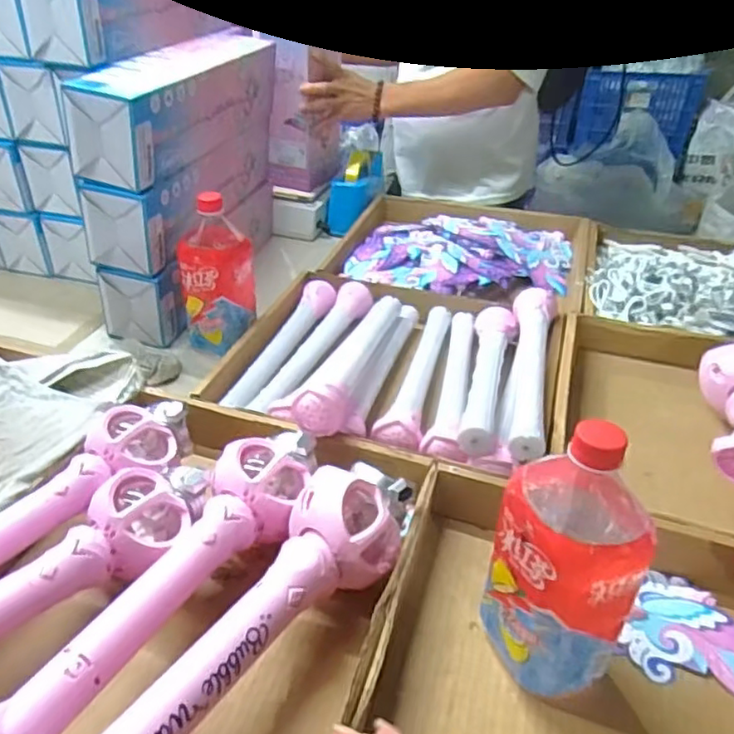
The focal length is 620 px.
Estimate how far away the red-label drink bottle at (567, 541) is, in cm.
43.4
